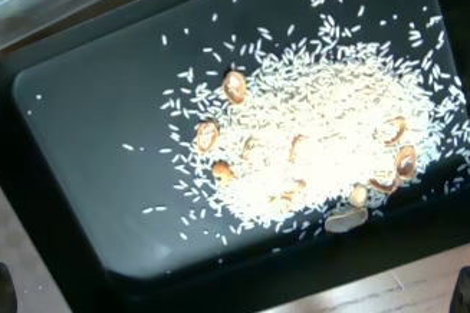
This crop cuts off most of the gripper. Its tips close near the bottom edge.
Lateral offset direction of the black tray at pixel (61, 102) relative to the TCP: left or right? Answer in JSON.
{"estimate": "left"}

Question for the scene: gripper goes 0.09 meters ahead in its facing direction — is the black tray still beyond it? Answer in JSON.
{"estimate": true}

